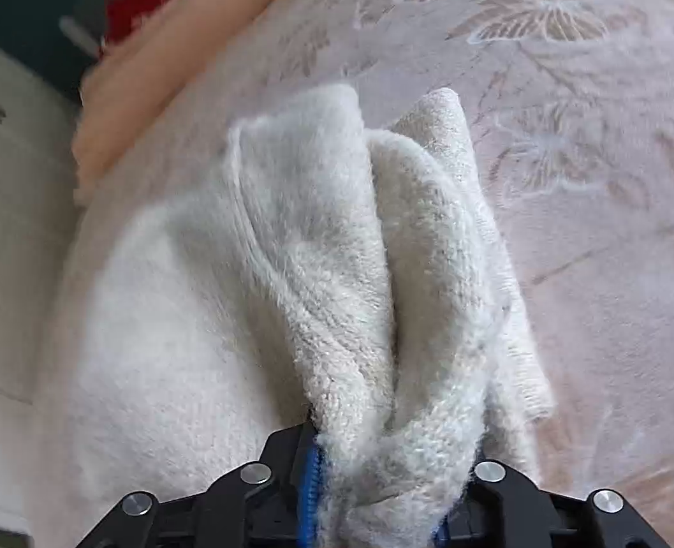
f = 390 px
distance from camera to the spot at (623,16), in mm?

I'd say 160 millimetres.

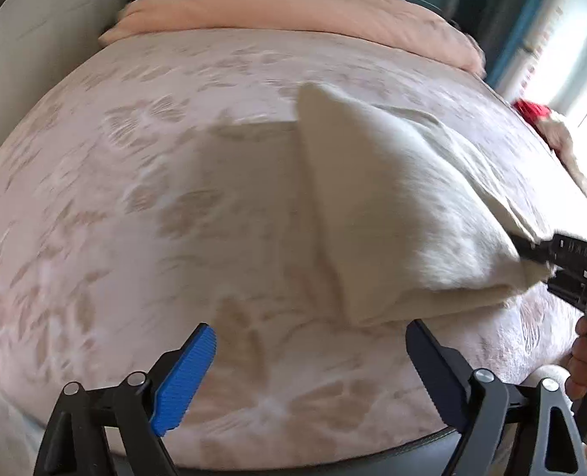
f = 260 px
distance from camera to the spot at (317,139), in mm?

I'd say 256 millimetres.

